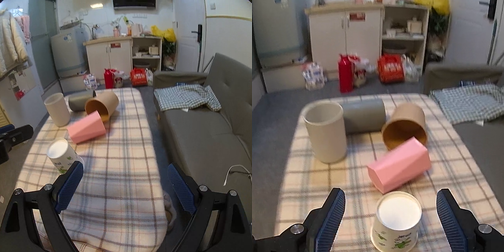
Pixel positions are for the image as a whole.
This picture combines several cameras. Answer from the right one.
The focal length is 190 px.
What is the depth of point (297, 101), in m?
1.551
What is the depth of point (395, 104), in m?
0.539
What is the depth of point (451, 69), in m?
1.042
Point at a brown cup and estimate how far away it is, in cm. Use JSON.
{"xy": [405, 130], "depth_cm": 43.6}
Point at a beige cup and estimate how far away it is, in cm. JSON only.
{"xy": [326, 132], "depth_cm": 30.9}
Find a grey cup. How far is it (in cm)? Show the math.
Pixel: (363, 118)
Edge pixels: (361, 99), (365, 133)
Apparent span = sqrt((365 - 361)^2 + (133 - 99)^2) = 34 px
Actual span: about 7.7 cm
Depth = focal length * actual span / apparent span = 190 * 7.7 / 34 = 43.0 cm
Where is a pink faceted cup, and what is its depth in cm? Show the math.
Pixel: (400, 169)
Edge pixels: (390, 150), (409, 181)
Apparent span = sqrt((409 - 390)^2 + (181 - 150)^2) = 36 px
Actual span: about 6.1 cm
Depth = focal length * actual span / apparent span = 190 * 6.1 / 36 = 32.2 cm
